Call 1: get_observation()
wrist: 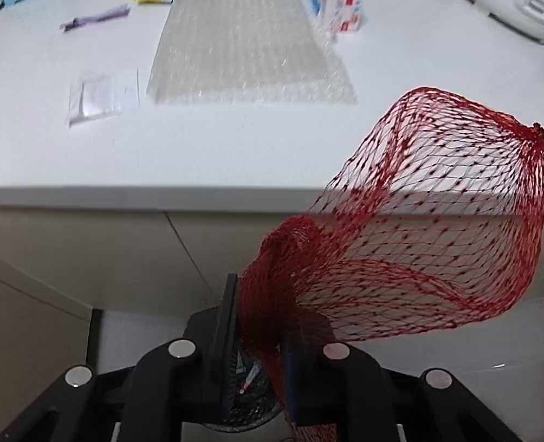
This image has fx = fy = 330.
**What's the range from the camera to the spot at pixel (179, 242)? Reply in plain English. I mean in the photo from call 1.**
377 millimeters, roughly.

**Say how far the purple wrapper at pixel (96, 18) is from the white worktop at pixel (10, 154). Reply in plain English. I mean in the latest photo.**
About 237 millimeters apart.

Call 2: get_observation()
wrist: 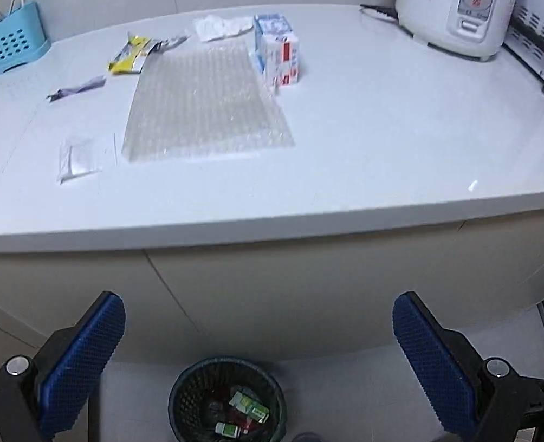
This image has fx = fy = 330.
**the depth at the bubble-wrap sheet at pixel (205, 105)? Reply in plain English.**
Roughly 389 millimeters from the viewpoint.

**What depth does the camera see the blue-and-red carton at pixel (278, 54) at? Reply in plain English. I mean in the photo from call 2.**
I'd say 377 millimeters.

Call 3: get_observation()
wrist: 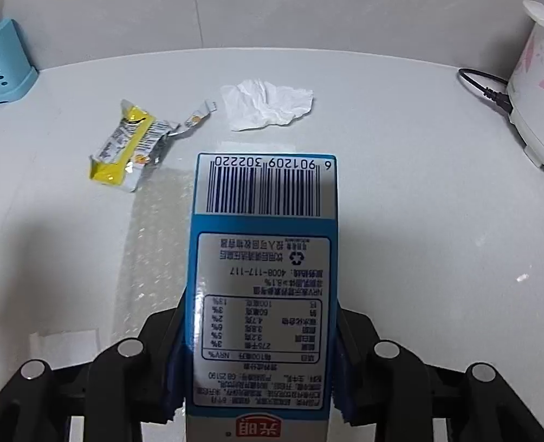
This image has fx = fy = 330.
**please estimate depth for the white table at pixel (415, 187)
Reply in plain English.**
324 millimeters or so.

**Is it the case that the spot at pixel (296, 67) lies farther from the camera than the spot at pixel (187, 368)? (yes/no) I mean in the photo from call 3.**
Yes.

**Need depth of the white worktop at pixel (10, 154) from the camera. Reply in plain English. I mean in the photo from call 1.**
That's 250 millimeters.

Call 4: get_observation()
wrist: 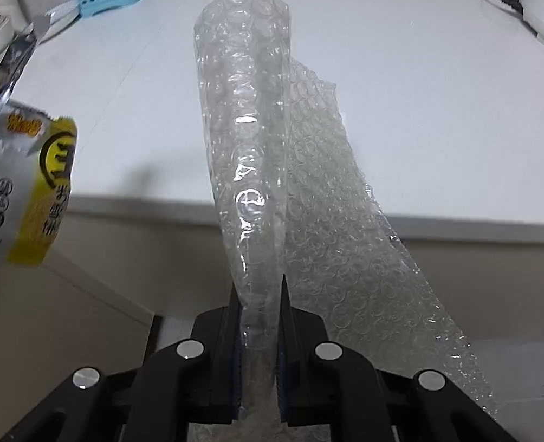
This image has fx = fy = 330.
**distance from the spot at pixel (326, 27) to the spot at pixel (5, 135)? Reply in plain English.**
Looks like 413 millimeters.

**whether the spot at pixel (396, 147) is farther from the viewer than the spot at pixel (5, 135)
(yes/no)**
Yes.

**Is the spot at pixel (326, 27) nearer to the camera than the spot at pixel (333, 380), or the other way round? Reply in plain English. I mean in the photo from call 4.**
The spot at pixel (333, 380) is closer.

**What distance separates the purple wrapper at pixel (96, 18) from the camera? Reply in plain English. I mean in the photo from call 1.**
Depth: 351 millimeters.

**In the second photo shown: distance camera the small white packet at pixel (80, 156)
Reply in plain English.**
That's 347 millimeters.

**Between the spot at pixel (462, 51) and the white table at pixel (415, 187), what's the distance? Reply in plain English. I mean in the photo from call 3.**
I'd say 285 millimeters.

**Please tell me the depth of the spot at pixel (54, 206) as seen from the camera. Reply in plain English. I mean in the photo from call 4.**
The spot at pixel (54, 206) sits about 184 millimeters away.

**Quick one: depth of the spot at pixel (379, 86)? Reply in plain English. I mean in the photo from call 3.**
407 millimeters, roughly.

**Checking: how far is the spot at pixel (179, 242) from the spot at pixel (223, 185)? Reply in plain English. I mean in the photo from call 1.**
roughly 164 millimeters

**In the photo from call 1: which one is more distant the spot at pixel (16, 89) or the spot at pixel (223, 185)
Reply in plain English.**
That's the spot at pixel (16, 89).

